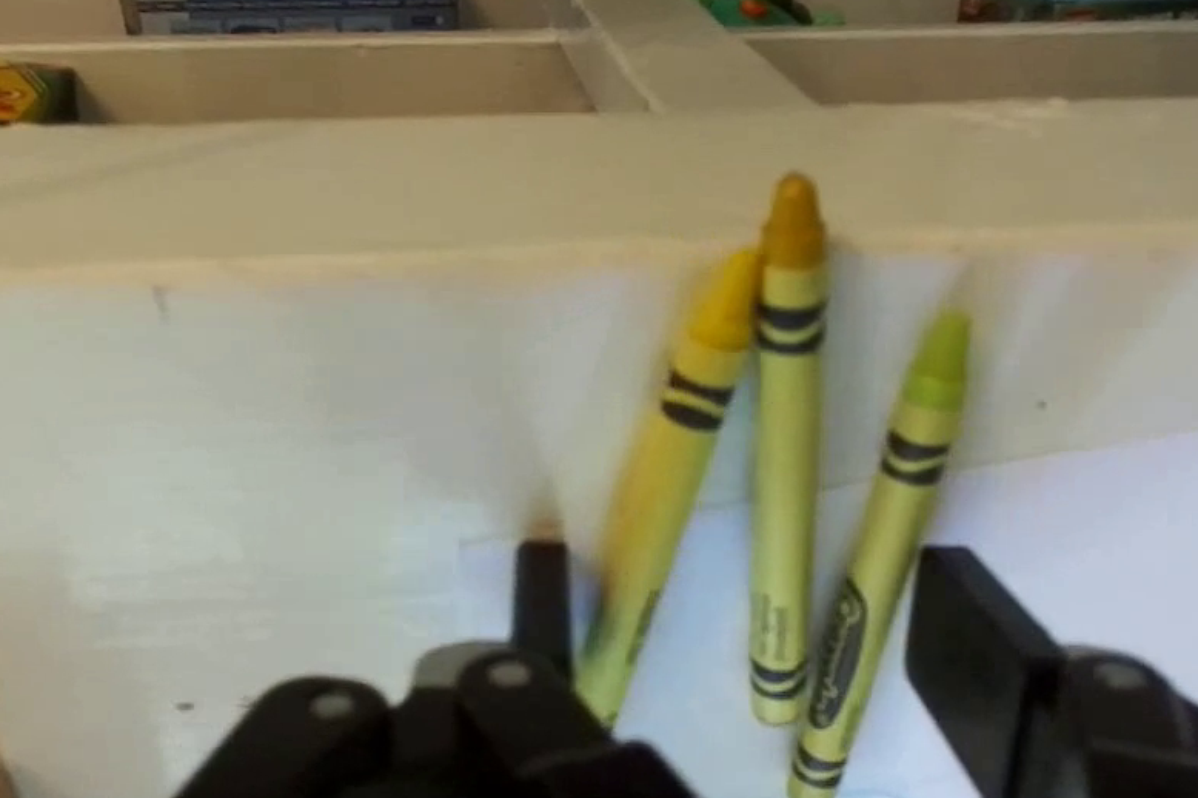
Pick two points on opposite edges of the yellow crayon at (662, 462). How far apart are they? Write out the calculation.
Real size: about 1.1 cm
Opposite edges: (627, 450), (704, 477)
Apparent size = sqrt((704 - 627)^2 + (477 - 450)^2) = 82 px
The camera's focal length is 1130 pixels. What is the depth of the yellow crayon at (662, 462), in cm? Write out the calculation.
Distance from the camera = focal length * real size / apparent size = 1130 * 1.1 / 82 = 15.2 cm
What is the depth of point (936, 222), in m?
0.148
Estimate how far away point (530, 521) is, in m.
0.162
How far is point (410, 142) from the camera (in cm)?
17.6
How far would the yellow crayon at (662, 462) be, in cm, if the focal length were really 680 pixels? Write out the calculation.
Distance from the camera = focal length * real size / apparent size = 680 * 1.1 / 82 = 9.1 cm
